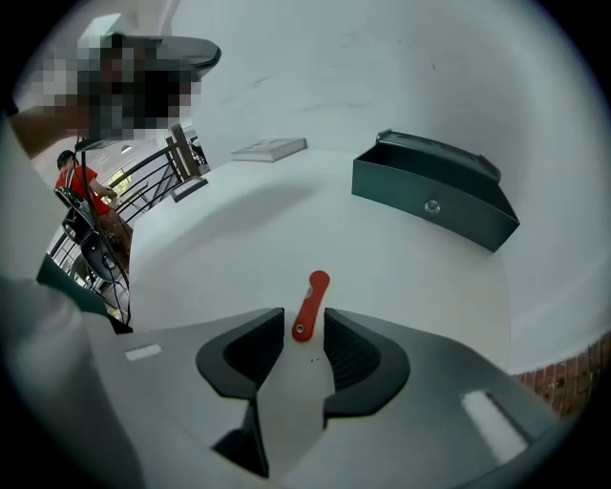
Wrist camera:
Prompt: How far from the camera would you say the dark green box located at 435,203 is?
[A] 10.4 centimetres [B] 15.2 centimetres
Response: B

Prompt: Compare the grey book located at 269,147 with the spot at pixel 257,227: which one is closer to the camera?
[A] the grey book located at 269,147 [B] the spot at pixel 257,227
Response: B

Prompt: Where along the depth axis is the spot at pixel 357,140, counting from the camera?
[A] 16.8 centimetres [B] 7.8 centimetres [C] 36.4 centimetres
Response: C

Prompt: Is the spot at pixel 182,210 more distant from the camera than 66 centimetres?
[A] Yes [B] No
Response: B

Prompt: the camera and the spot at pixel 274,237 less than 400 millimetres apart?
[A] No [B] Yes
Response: B

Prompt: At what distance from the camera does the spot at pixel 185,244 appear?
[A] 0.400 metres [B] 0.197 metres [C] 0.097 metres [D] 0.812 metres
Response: B

